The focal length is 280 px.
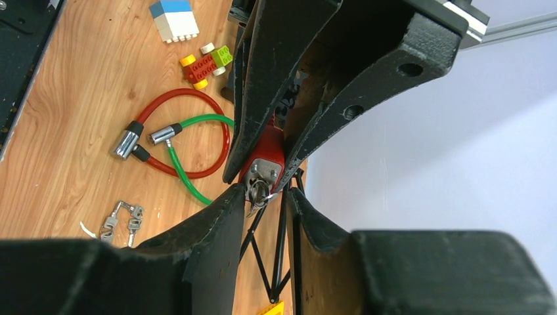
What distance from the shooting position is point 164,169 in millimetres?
469

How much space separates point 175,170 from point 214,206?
1.324ft

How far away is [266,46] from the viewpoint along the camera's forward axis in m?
0.099

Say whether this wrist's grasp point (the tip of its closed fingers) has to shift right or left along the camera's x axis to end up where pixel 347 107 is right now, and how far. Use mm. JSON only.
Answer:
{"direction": "right", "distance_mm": 36}

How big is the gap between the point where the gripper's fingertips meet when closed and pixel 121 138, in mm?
341

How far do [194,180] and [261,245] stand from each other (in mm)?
264

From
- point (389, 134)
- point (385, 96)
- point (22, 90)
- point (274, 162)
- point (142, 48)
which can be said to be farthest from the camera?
point (389, 134)

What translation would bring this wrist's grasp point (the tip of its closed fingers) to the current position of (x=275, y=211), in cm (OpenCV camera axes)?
(0.6, 12.9, 59.5)

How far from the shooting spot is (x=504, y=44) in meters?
0.736

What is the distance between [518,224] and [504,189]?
7.9 cm

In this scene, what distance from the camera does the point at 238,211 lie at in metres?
0.127

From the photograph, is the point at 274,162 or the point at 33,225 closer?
the point at 274,162

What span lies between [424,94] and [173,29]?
68.7 cm

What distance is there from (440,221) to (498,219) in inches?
4.59

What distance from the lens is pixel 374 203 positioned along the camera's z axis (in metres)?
0.784

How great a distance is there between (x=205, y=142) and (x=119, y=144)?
0.591 feet

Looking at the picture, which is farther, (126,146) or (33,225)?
(126,146)

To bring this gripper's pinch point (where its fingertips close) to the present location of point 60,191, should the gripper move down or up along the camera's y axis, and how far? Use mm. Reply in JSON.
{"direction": "down", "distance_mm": 27}

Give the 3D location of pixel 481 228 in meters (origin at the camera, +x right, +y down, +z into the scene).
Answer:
(0.475, 0.166, 0.643)

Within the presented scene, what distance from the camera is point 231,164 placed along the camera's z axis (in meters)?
0.151

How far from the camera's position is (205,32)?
0.576 m

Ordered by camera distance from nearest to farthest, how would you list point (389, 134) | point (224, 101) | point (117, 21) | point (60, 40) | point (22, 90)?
point (22, 90), point (60, 40), point (117, 21), point (224, 101), point (389, 134)

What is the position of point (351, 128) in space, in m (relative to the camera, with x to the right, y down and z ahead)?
(0.239, -0.086, 0.894)

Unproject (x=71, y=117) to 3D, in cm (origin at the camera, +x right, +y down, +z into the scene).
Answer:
(-26.9, -5.1, 36.8)

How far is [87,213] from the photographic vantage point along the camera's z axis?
14.84 inches

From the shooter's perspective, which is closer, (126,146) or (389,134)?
(126,146)

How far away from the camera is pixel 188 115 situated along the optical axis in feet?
1.732
